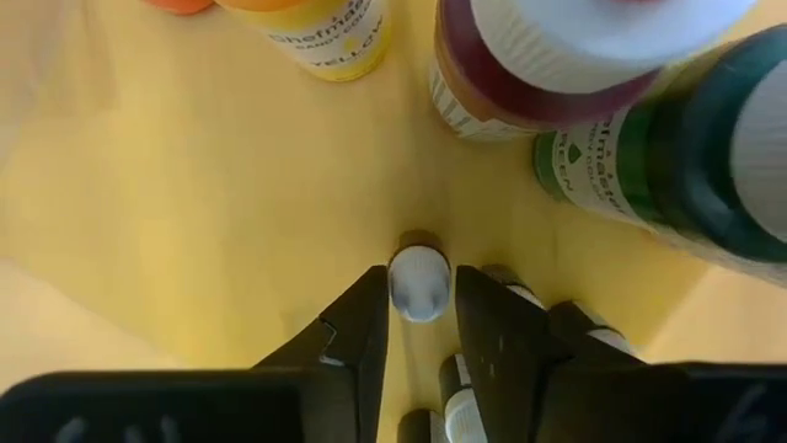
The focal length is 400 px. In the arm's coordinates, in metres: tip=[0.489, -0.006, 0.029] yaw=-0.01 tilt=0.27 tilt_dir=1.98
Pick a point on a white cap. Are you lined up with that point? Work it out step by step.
White cap: pixel (419, 270)
Going straight down, the gripper lands at: (430, 289)
Error right in the picture ≈ -0.002 m
Error up in the picture ≈ 0.007 m
Picture right, in the arm's axes = (cos(yaw), sin(yaw)) = (cos(-0.01), sin(-0.01)) = (1.000, -0.010)
Picture up, in the arm's axes = (-sin(yaw), cos(yaw)) = (0.010, 1.000)
Move = error right × picture right + error up × picture up = -0.002 × (1.000, -0.010) + 0.007 × (0.010, 1.000) = (-0.002, 0.007) m
Goal = tip + move = (0.489, -0.006) + (-0.002, 0.007) = (0.487, 0.001) m
Length of the move = √((-0.002)² + 0.007²) = 0.007 m
Lined up (within 0.02 m)? 0.007 < 0.02, so yes
